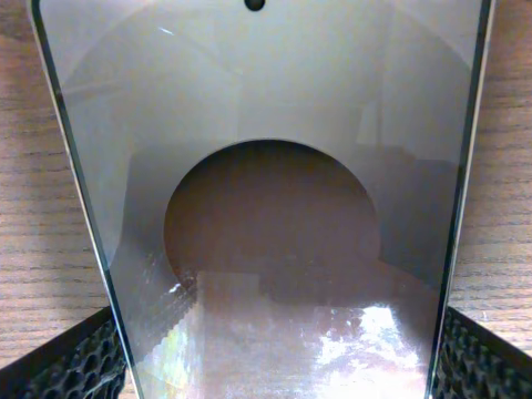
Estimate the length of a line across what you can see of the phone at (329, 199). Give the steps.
True size ≈ 8.6 cm
Endpoints: (82, 199), (463, 199)
Size in the image = 463 - 82 = 381 px
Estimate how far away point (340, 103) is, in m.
0.070
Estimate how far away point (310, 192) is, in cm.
7.8
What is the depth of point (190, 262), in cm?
8.5
